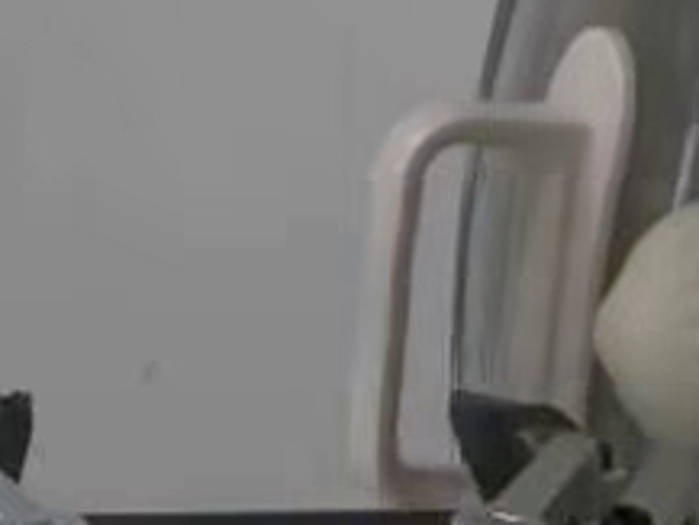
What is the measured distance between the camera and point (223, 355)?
525mm

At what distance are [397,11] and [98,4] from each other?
5.87 inches

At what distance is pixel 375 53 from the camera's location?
0.529 metres

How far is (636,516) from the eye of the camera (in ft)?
0.580

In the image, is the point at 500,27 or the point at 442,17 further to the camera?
the point at 442,17

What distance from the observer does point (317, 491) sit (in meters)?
0.539

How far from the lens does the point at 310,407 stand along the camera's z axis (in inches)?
21.12

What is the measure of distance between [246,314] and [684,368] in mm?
265

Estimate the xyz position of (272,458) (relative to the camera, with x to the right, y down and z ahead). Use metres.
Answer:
(-0.041, 0.096, 0.535)

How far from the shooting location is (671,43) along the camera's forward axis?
13.48 inches

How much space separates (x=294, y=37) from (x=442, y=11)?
7.6 cm

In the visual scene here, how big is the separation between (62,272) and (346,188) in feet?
0.478

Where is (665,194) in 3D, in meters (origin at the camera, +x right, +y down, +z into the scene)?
(0.100, -0.023, 0.361)

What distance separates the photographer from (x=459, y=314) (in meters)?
0.382

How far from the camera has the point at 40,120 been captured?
1.633 ft

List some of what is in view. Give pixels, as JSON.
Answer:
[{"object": "handle", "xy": [391, 291]}]
